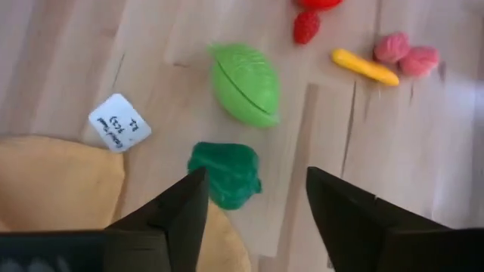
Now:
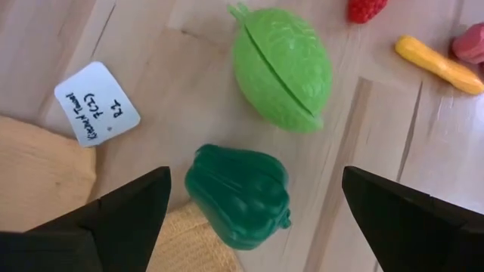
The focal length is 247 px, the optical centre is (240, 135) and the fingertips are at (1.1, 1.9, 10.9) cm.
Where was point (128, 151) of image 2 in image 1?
[144, 153]
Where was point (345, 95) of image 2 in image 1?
[299, 97]
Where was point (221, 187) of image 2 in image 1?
[212, 168]
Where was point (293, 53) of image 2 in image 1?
[249, 74]
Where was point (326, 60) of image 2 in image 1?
[273, 76]
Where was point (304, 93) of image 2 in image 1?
[260, 101]
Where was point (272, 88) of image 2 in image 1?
[239, 100]
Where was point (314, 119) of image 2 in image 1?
[272, 118]
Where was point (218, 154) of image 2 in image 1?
[208, 146]
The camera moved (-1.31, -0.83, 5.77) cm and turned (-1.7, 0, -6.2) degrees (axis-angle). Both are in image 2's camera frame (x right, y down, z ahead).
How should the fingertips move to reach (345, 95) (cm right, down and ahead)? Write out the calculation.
In image 1: (299, 97)
Lens distortion: small
Corrected for the turn = (299, 97) rotated by (1.7, 0, 6.2) degrees = (303, 96)
Shift in x = 303 - 345 = -42 px
Pixels from centre = 303 - 240 = 63 px
Depth = (focal length · move right - pixels from centre · move ahead) / shift = (247 · (-1.31) - 63 · 5.77) / (-42) = (-323.57 - 363.51) / (-42) = -687.08 / (-42) = 16.4 cm
Right of the camera = (x - centre x) · depth / focal length = (345 - 240) · 16.4 / 247 = 7.0 cm
Down from the camera = (y - centre y) · depth / focal length = (95 - 135) · 16.4 / 247 = -2.7 cm
Offset = (right, down, depth) - fingertips = (7.0, -2.7, 16.4) - (1.1, 1.9, 10.9) = (5.9, -4.6, 5.5) cm
Is that point where the fingertips would close? no
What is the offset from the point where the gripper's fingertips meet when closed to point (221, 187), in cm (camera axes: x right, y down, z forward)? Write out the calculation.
In image 1: (212, 168)
Lens distortion: small
Corrected for the turn = (212, 168) rotated by (1.7, 0, 6.2) degrees = (209, 157)
Shift in y = 157 - 187 = -30 px
Pixels from centre = 157 - 135 = 22 px
Depth = (focal length · move down - pixels from centre · move ahead) / shift = (247 · (-0.83) - 22 · 5.77) / (-30) = (-205.01 - 126.94) / (-30) = -331.95 / (-30) = 11.1 cm
Right of the camera = (x - centre x) · depth / focal length = (221 - 240) · 11.1 / 247 = -0.9 cm
Down from the camera = (y - centre y) · depth / focal length = (187 - 135) · 11.1 / 247 = 2.3 cm
Offset = (right, down, depth) - fingertips = (-0.9, 2.3, 11.1) - (1.1, 1.9, 10.9) = (-2.0, 0.4, 0.2) cm
Is that point where the fingertips would close? yes
